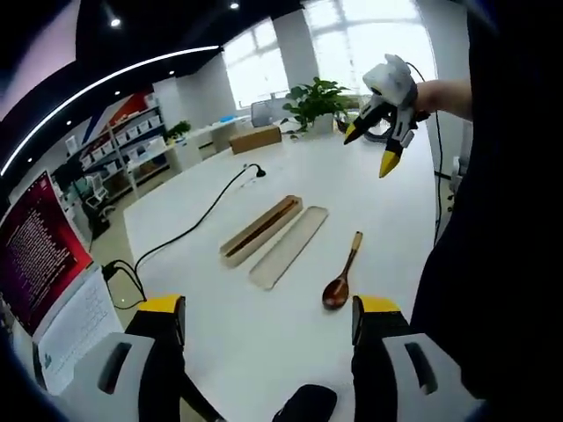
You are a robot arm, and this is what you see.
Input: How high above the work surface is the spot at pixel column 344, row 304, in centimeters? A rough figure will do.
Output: 0 cm.
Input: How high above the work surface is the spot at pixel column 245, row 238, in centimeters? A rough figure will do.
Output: 2 cm.
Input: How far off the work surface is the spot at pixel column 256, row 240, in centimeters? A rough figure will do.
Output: 2 cm.
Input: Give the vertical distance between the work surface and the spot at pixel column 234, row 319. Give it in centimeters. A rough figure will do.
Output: 0 cm.
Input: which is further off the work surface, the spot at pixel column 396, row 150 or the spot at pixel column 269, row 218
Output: The spot at pixel column 396, row 150.
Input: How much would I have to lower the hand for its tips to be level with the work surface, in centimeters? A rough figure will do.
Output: 17 cm.
